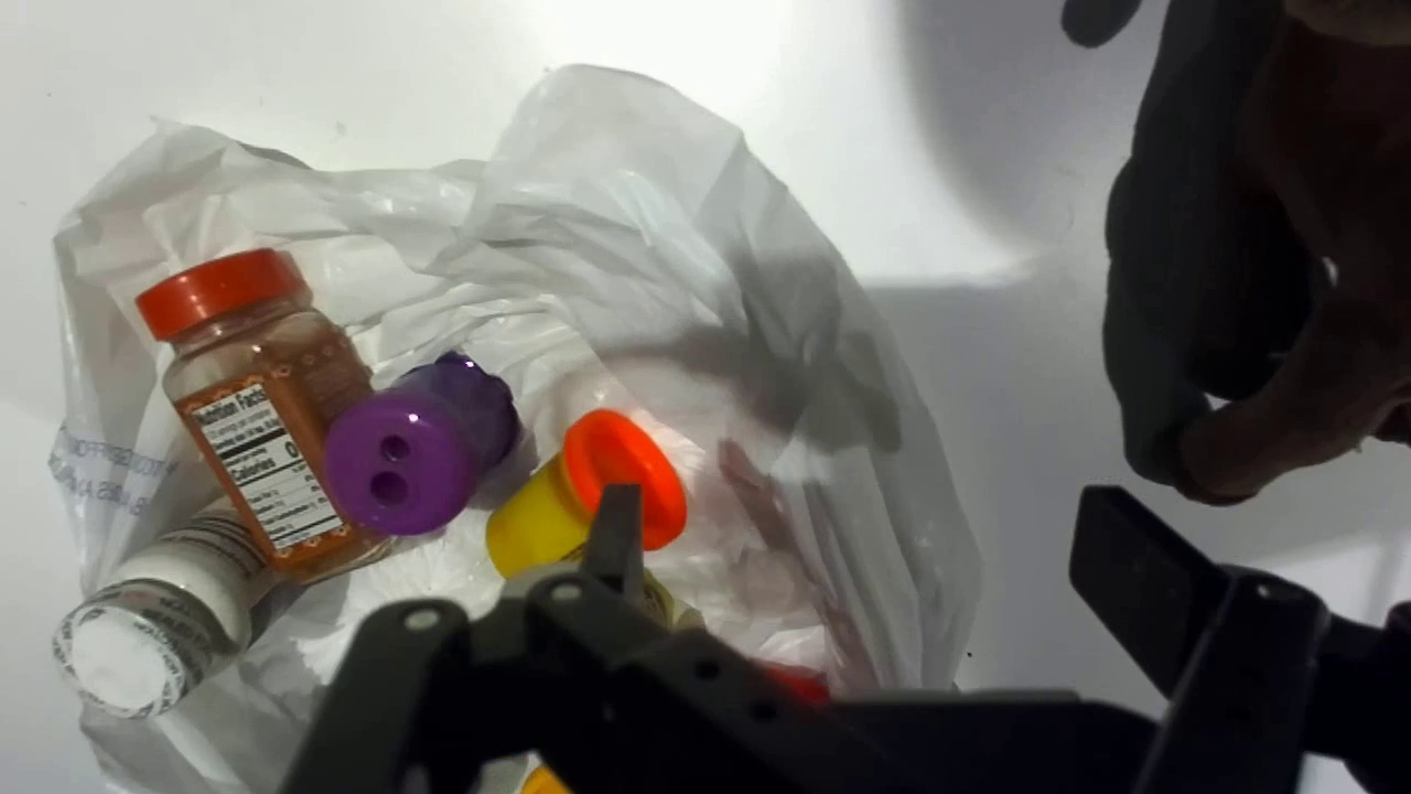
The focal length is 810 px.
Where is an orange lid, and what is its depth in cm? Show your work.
Location: (648, 459)
Endpoints: (579, 420), (670, 542)
Apparent size = √((670 − 579)² + (542 − 420)²) = 152 px
True size ≈ 5.1 cm
Distance from the camera = focal length × true size ÷ apparent size = 810 × 5.1 ÷ 152 = 27.2 cm
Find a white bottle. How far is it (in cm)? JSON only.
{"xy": [155, 629], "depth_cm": 23.4}
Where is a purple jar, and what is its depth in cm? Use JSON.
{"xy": [408, 463], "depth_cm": 24.0}
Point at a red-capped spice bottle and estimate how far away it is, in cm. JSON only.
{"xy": [277, 419], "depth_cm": 25.4}
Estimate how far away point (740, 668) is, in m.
0.092
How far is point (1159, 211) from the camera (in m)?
0.259
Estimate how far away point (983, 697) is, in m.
0.098
